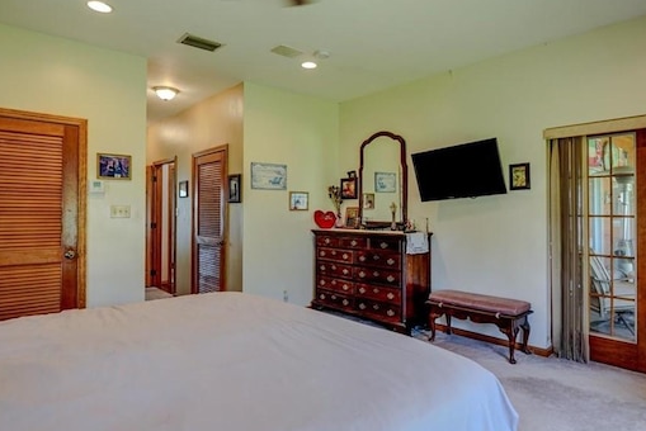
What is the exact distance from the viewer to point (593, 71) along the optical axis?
121 inches

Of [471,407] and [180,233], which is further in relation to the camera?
[180,233]

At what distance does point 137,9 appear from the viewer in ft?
9.83

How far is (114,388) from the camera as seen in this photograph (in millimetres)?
1252

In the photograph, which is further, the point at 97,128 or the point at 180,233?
the point at 180,233

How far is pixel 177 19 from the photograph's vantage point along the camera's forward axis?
3139mm

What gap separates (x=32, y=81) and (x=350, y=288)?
3.46 metres

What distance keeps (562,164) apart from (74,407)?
3619 mm

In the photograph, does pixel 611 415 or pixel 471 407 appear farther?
pixel 611 415

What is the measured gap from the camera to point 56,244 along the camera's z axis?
11.5ft

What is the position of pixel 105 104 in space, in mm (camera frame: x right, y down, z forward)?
(-1931, -1000, 3731)

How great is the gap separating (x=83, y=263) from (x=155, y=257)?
3.50m

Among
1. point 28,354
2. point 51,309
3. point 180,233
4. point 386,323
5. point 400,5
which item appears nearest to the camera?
point 28,354

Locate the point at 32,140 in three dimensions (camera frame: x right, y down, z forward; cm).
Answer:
(-233, -61, 341)

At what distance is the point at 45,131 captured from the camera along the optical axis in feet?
11.3

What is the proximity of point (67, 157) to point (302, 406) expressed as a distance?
337 cm

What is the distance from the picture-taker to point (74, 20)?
3202mm

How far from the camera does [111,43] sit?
142 inches

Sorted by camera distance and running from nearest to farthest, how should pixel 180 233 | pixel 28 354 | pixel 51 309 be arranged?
pixel 28 354
pixel 51 309
pixel 180 233

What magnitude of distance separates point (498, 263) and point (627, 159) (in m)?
1.38

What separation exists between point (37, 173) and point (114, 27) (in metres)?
1.34

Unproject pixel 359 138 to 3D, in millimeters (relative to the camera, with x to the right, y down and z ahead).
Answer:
(489, -997, 5148)

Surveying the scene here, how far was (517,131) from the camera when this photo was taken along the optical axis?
3581 mm
